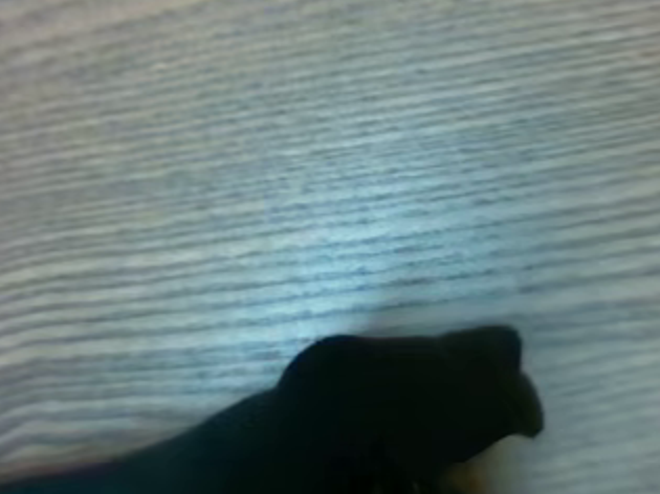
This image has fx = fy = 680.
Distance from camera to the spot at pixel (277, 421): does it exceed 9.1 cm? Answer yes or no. yes
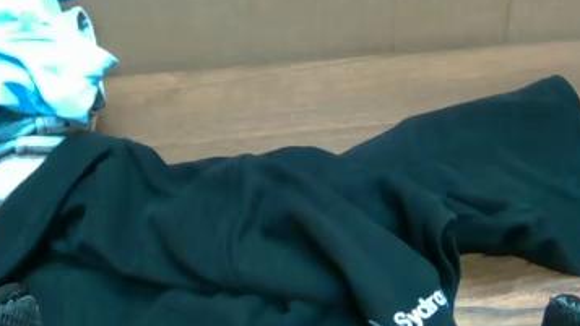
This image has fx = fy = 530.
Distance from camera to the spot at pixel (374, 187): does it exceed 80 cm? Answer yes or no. no
